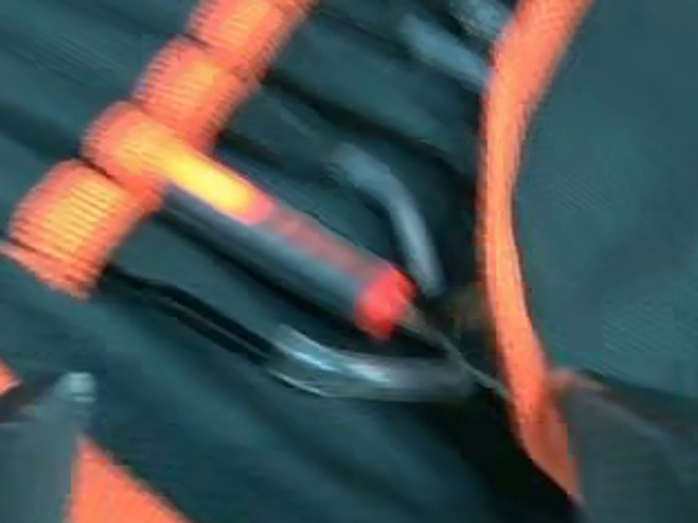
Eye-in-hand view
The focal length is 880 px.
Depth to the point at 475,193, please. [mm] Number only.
130
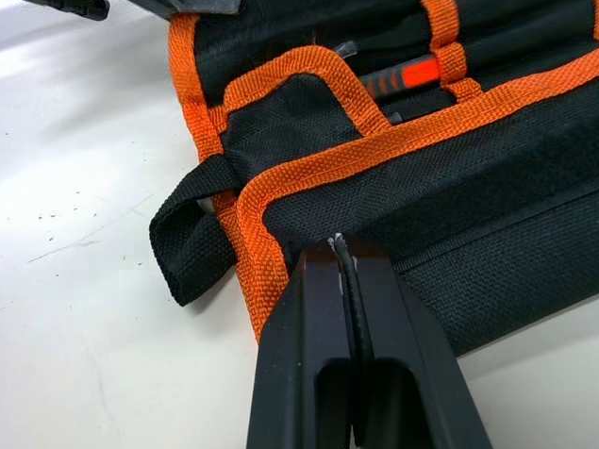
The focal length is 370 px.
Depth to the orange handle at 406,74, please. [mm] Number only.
121
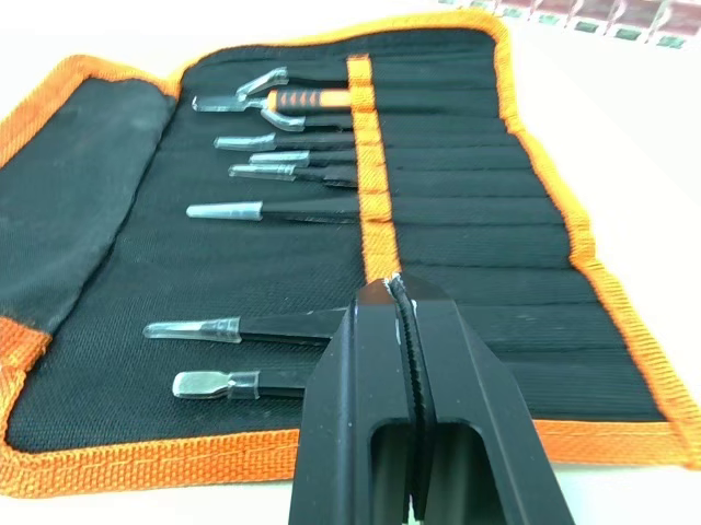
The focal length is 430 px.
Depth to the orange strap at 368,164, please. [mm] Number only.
181
